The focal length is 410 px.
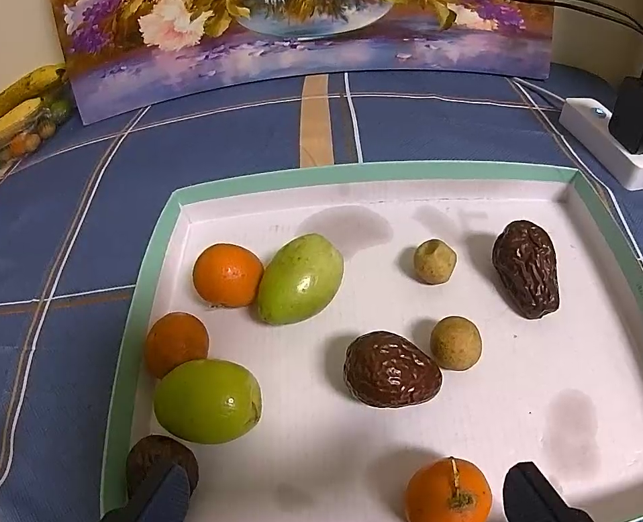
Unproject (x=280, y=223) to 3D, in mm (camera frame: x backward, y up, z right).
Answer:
(-272, 25, -27)

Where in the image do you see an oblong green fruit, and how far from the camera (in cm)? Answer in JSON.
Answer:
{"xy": [300, 279], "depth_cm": 20.0}

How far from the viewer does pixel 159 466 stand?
91 millimetres

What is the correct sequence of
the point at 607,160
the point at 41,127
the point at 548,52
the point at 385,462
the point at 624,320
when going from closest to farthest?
the point at 385,462 → the point at 624,320 → the point at 607,160 → the point at 548,52 → the point at 41,127

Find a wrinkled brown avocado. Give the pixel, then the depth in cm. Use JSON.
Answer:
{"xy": [392, 370], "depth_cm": 16.7}

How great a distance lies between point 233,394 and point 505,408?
0.419 feet

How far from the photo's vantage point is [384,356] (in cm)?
17.0

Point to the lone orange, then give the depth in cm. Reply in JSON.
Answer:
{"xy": [448, 499], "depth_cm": 12.9}

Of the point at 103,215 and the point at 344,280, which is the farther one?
the point at 103,215

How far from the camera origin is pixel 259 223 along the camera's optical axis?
0.903 feet

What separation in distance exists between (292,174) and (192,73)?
0.272 meters

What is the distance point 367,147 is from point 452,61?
214 mm

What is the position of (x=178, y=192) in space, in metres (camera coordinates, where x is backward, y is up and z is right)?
(-0.266, 0.049, -0.096)

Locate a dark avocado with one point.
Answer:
[161, 462]

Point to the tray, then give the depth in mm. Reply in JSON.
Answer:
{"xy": [131, 375], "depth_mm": 188}

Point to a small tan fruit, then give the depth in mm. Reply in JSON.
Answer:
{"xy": [454, 343], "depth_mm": 179}

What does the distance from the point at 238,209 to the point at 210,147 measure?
0.104 meters

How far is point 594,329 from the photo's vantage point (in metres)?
0.199

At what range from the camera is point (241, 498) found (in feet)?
0.523

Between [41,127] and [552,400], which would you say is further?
[41,127]

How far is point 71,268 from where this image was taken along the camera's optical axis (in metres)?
0.278

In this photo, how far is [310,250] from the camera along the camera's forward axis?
0.207m

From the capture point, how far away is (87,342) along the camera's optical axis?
229 millimetres
